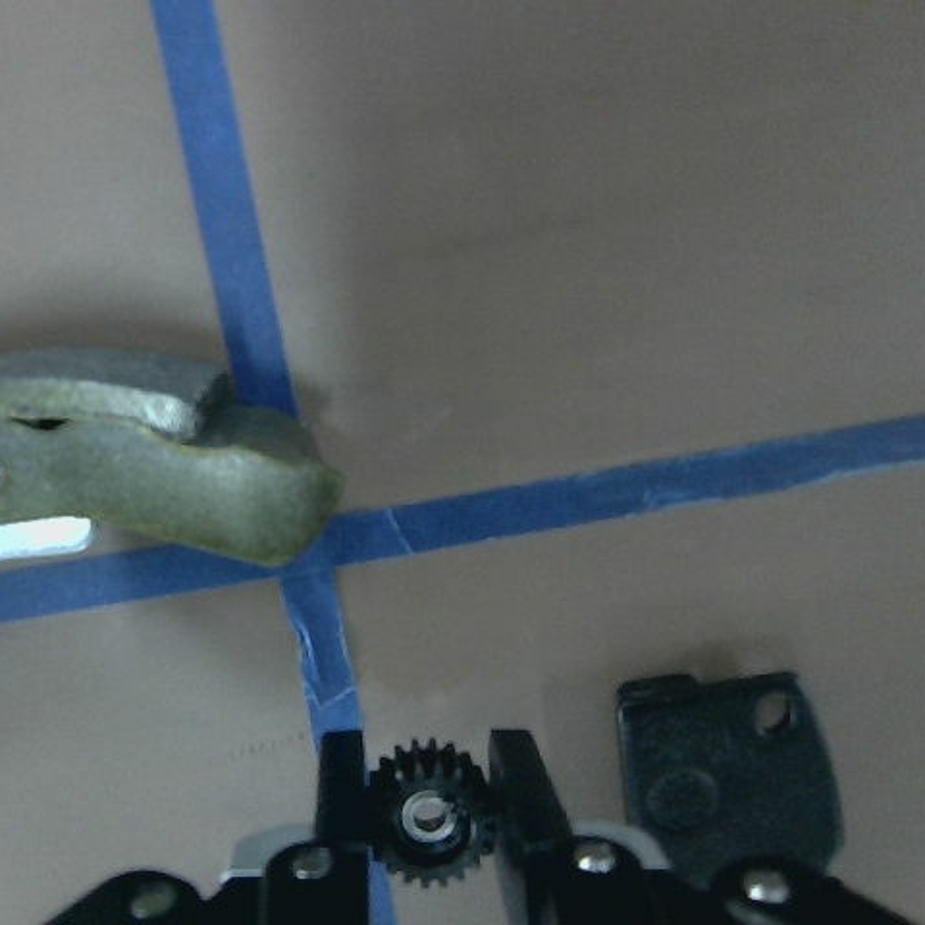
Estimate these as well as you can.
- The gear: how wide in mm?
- ~17 mm
